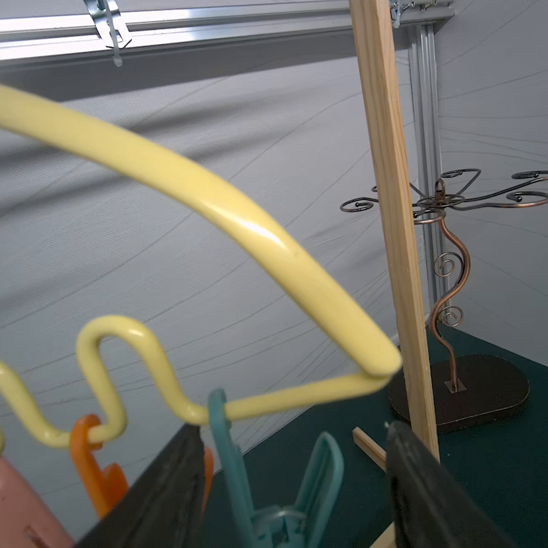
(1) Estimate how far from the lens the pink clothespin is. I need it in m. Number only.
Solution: 0.115
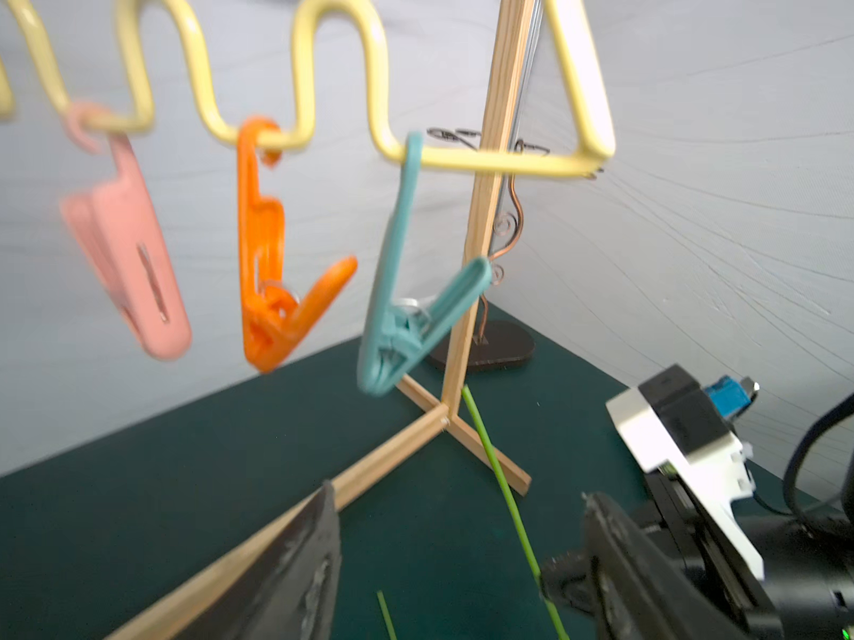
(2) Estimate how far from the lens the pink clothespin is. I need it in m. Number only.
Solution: 0.107
